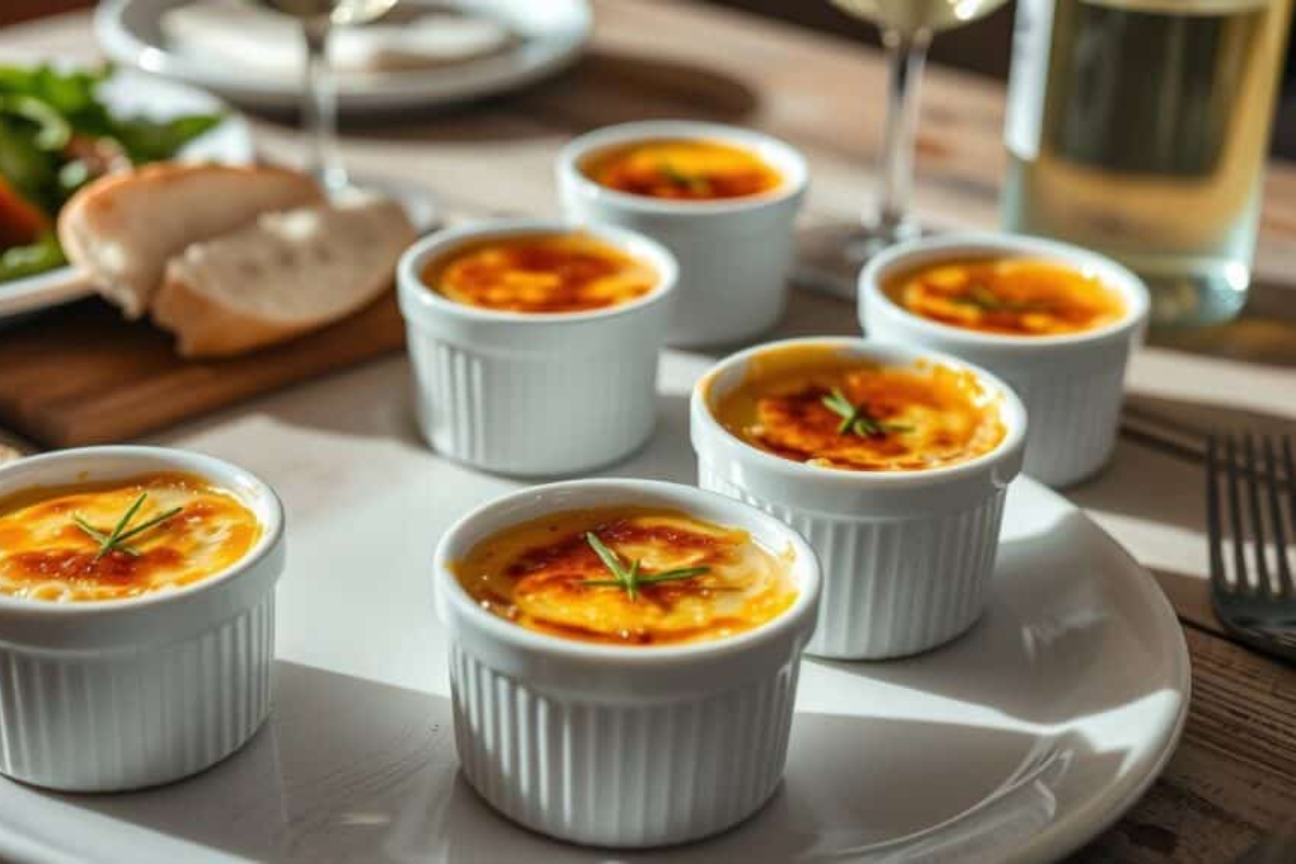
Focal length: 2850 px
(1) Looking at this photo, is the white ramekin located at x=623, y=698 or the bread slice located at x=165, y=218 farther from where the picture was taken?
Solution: The bread slice
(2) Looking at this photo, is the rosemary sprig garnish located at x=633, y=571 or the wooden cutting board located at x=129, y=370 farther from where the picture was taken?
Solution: The wooden cutting board
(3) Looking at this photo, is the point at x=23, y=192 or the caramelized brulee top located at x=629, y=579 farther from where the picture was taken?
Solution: The point at x=23, y=192
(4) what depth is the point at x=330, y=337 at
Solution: 969 millimetres
